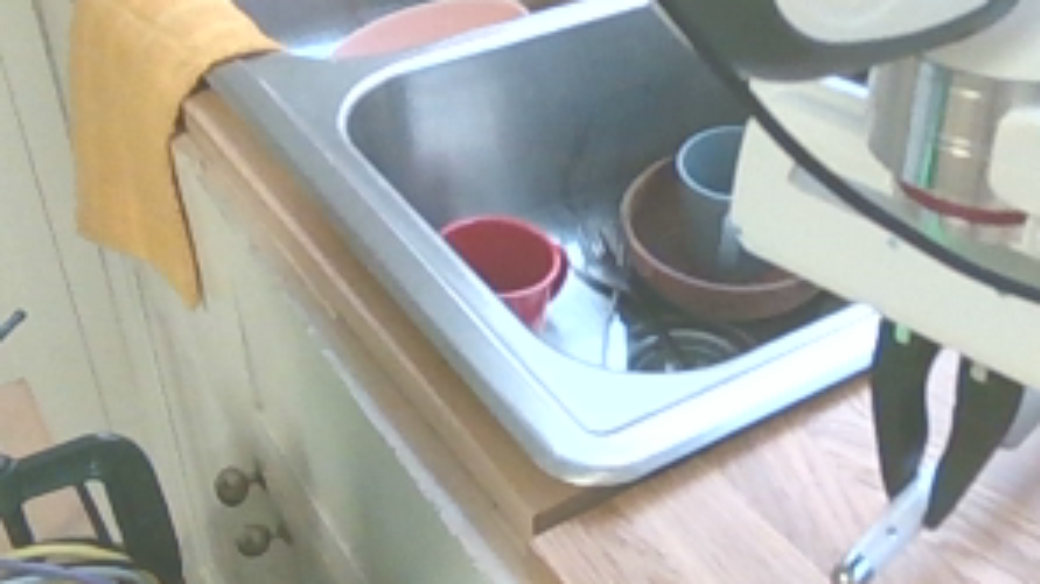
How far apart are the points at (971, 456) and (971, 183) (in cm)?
13.6
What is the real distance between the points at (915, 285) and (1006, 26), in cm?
12.4
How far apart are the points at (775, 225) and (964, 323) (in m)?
0.086
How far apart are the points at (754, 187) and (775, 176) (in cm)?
1.3
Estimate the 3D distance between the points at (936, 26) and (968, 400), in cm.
19.2
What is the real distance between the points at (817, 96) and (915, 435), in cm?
14.7
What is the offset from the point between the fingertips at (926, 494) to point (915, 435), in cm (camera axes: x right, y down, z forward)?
-0.8, -2.7, -1.7
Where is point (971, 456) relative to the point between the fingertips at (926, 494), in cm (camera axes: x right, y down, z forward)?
0.8, -2.2, -4.2
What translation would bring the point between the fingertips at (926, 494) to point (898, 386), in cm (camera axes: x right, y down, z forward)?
-1.8, -4.8, -3.0
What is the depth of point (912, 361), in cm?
53.4
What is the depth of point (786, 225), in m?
0.542
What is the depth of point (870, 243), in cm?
51.5
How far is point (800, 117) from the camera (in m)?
0.514
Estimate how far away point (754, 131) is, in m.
0.534
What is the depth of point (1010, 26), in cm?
41.3
